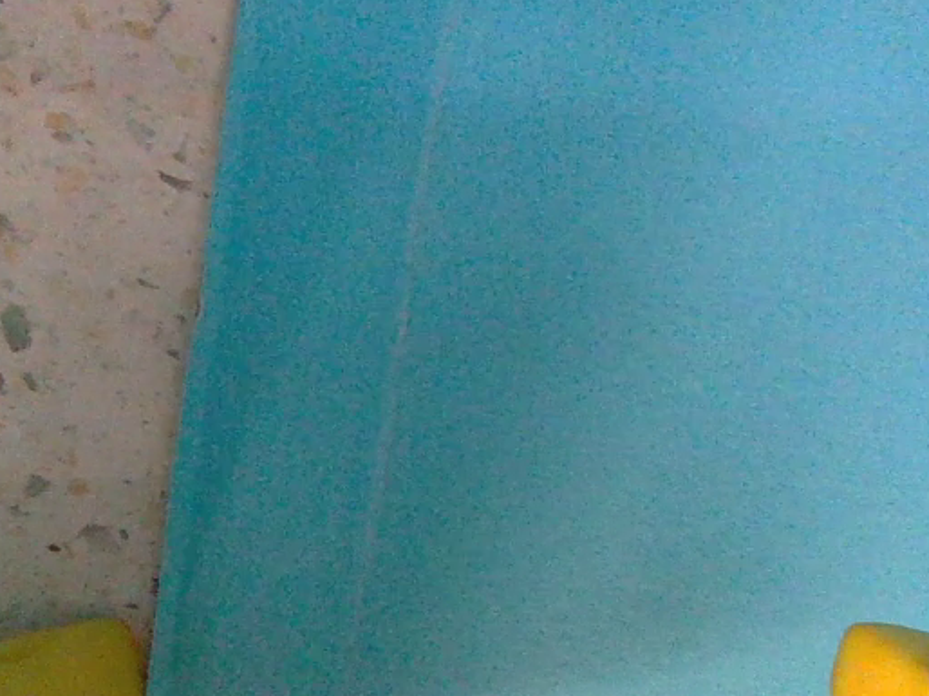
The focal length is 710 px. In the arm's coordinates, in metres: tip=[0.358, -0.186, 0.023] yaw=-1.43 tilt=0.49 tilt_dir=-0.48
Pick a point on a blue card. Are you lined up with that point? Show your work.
Blue card: pixel (617, 329)
Where the gripper would land: (459, 627)
Offset right in the picture ≈ 0.023 m
Offset up in the picture ≈ 0.044 m
Picture right, in the arm's axes = (cos(yaw), sin(yaw)) = (cos(-1.43), sin(-1.43)) = (0.140, -0.990)
Picture up, in the arm's axes = (-sin(yaw), cos(yaw)) = (0.990, 0.140)
Move = offset right · picture right + offset up · picture up = 0.023 · (0.140, -0.990) + 0.044 · (0.990, 0.140) = (0.047, -0.017) m
Target = tip + move = (0.358, -0.186) + (0.047, -0.017) = (0.405, -0.203) m
Length of the move = √(0.047² + (-0.017)²) = 0.050 m
Lined up (within 0.02 m)? 0.050 ≥ 0.02, so no
